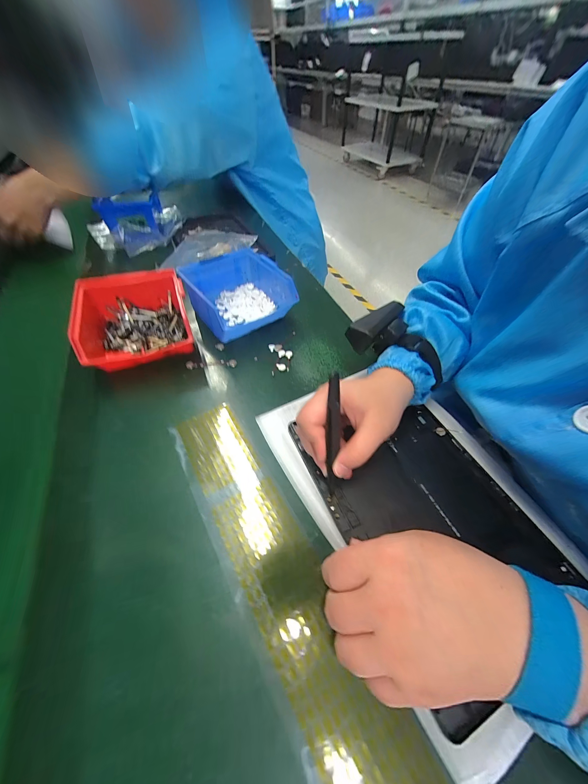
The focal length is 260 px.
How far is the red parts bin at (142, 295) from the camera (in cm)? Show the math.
Edge pixels: (67, 330), (192, 330)
True span ≈ 16.2 cm
Span in the image = 192 − 67 = 125 px
Depth = focal length × true span / span in the image = 260 × 16.2 / 125 = 33.7 cm
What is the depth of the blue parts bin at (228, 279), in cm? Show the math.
Edge pixels: (198, 316), (289, 275)
True span ≈ 14.7 cm
Span in the image = √((289 − 198)² + (316 − 275)²) = 100 px
Depth = focal length × true span / span in the image = 260 × 14.7 / 100 = 38.2 cm
